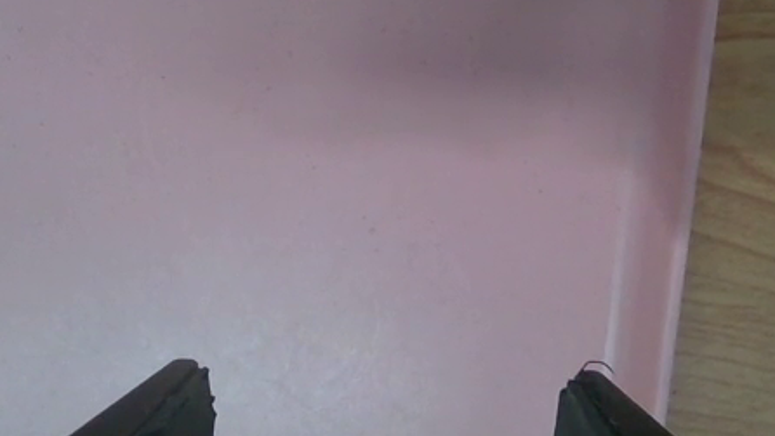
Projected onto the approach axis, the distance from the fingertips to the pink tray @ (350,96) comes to 5.2 cm.
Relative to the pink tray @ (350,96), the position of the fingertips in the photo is lower.
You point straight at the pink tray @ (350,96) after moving 0.8 cm left and 2.7 cm up.
